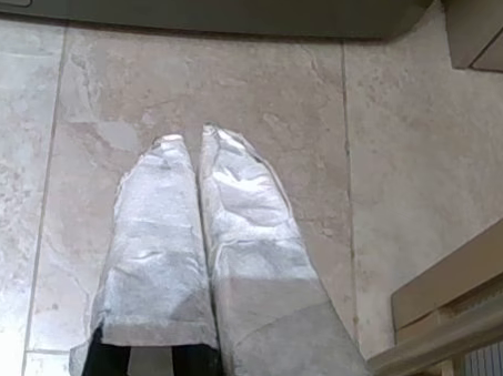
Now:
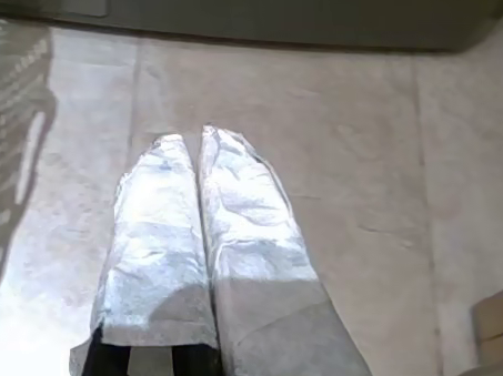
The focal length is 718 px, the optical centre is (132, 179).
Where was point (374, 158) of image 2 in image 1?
[299, 147]
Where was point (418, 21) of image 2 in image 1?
[341, 10]
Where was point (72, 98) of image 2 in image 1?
out of view
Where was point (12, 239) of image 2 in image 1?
out of view
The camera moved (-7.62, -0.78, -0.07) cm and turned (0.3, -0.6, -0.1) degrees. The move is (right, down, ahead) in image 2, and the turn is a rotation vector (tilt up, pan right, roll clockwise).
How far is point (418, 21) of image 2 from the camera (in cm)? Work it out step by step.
In image 1: (341, 10)
Lens distortion: small
Corrected for the turn = (341, 10) rotated by (-0.3, 0.6, 0.1) degrees = (349, 14)
Shift in x = 349 - 418 = -69 px
Pixels from centre = 349 - 132 = 217 px
Depth = (focal length · move right - pixels from centre · move ahead) / shift = (718 · (-7.62) - 217 · (-0.07)) / (-69) = (-5471.16 - (-15.19)) / (-69) = -5455.97 / (-69) = 79.1 cm
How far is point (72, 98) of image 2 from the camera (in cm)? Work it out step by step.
In image 1: out of view, so can't triangulate
Depth by eye ≈ 80.9 cm
